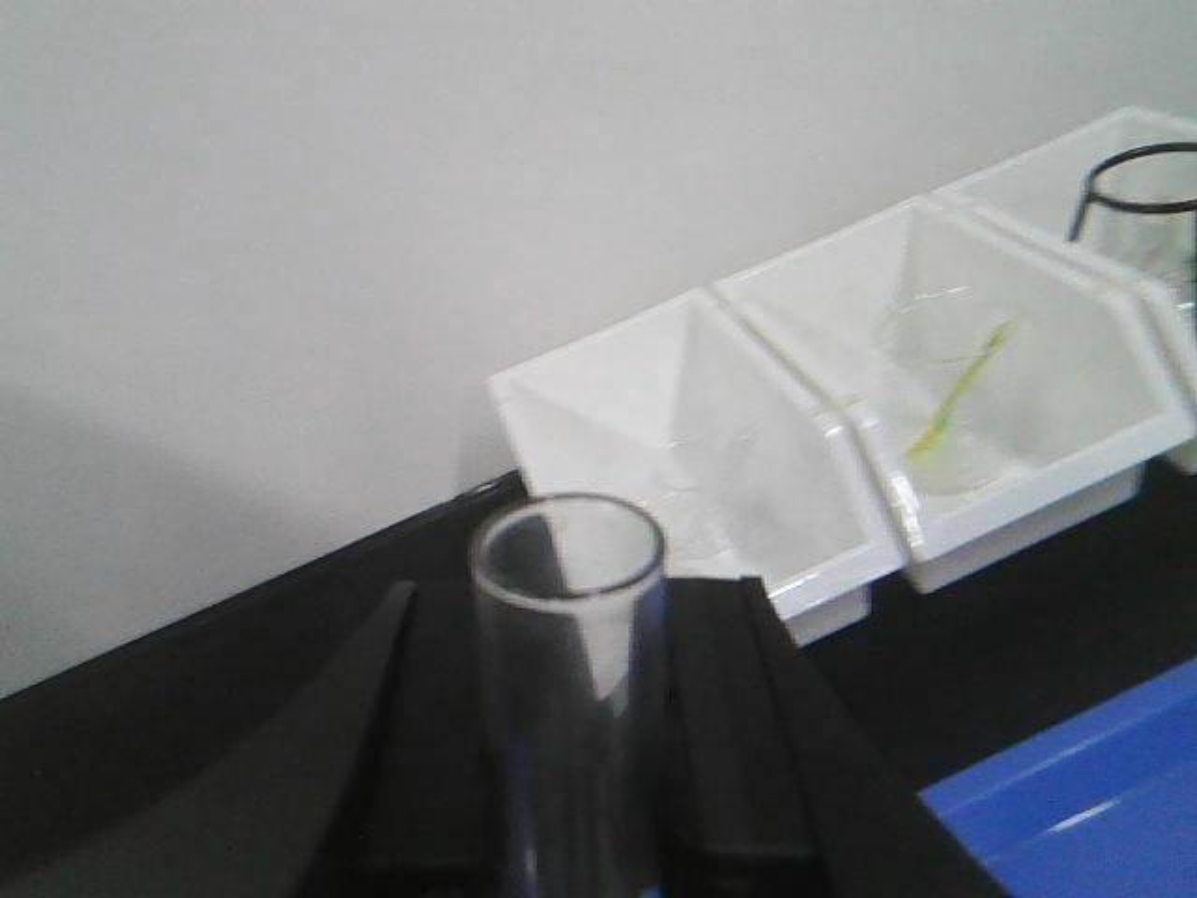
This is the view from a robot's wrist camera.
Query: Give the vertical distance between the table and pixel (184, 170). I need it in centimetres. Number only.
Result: 29.1
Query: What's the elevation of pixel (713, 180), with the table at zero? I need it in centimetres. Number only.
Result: 15.3
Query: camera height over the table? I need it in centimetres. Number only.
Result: 41.1
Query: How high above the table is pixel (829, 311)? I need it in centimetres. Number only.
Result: 5.9
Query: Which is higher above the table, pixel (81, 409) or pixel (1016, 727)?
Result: pixel (81, 409)
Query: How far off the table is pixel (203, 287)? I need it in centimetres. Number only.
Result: 22.2
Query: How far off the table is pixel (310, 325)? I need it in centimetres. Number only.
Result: 17.1
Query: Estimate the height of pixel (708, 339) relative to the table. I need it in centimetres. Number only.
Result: 9.3
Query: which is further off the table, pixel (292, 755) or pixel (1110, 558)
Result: pixel (292, 755)
